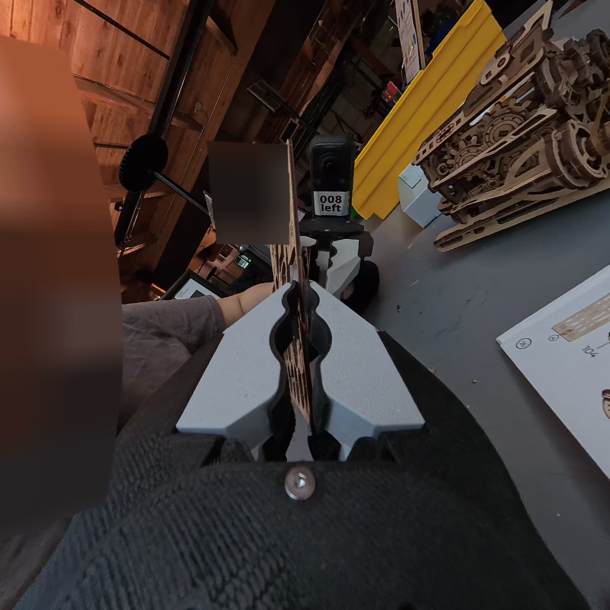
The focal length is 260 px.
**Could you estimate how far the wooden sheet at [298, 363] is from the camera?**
15.4cm

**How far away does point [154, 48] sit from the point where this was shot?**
290.0cm

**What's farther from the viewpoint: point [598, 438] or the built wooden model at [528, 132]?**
The built wooden model at [528, 132]

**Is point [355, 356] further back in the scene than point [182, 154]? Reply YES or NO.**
NO

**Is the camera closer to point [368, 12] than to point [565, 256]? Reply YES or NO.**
NO

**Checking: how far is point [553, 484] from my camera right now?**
8.8cm

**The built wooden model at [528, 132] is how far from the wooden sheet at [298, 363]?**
17.4cm

